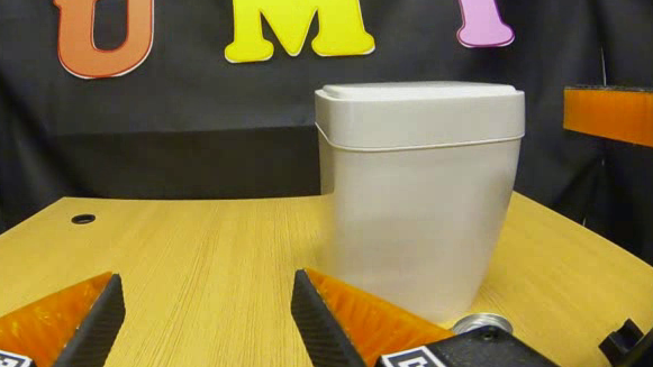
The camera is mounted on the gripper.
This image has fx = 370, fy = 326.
I'd like the distance from the camera to the tabletop at (197,257).
Answer:
~50.5 cm
Tell me how far into the scene the point at (21,100) sits, measured from the camera.
Answer:
~58.2 cm
Camera-to-point at (524,174) range?
Answer:
~87.6 cm
Compute the norm of the vector from the tabletop at (197,257) to the point at (21,100).
Answer:
~60.7 cm
Compute the depth of the point at (392,277) in camera coordinates.
Answer:
~33.6 cm
I need to know: is the point at (311,26) over 100 cm from the camera?
Answer:
nope
the depth at the point at (76,35)?
Answer:
~59.2 cm
Depth of the point at (209,132) from the viewer?
Answer:
~72.9 cm
